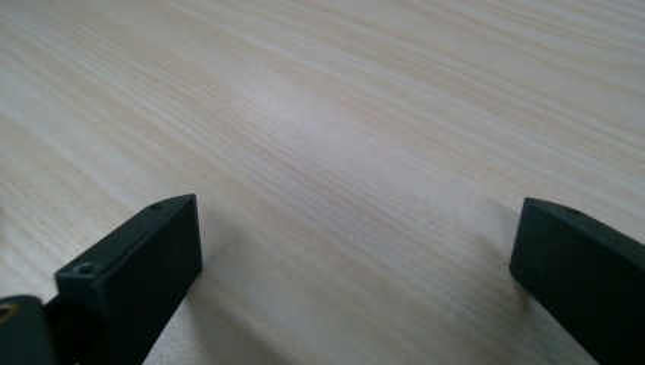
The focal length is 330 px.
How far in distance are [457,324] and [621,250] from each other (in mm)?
45

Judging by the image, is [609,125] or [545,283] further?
[609,125]

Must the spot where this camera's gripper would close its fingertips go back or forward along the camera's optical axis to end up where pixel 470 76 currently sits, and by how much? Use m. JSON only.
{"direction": "forward", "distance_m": 0.021}

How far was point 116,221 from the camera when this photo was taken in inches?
4.10

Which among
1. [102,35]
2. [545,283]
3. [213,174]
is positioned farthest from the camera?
[102,35]

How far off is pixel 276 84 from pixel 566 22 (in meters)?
0.135

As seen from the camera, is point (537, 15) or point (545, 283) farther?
point (537, 15)

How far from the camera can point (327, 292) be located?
0.311 feet

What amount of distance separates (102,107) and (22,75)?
40mm

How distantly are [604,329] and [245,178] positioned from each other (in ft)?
0.321

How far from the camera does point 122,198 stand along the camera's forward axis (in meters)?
0.108

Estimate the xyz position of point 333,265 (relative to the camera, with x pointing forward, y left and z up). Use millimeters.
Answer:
(98, -4, -24)

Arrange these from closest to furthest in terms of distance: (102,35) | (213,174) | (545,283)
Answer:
(545,283) → (213,174) → (102,35)

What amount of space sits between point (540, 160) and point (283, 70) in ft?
0.333

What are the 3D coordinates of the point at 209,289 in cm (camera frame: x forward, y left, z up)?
(9.5, 3.2, -3.1)

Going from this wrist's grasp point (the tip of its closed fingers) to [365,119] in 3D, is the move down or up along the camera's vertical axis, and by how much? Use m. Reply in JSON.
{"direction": "up", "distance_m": 0.032}

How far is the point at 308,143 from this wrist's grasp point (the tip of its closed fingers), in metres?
0.027

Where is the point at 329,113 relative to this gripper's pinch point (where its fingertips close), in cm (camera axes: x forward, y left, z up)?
(1.2, 0.6, 3.5)

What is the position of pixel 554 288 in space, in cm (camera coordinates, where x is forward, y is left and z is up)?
(7.3, -5.2, -2.3)

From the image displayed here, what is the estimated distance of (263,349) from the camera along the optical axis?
0.290 ft

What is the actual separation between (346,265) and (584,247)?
57 millimetres

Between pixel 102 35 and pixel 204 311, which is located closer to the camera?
pixel 204 311

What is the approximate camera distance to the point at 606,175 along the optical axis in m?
0.113

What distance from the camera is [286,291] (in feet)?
0.311

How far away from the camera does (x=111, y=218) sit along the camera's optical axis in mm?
105

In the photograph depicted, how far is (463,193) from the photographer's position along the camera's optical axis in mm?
109

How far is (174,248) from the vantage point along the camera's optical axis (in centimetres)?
7.2
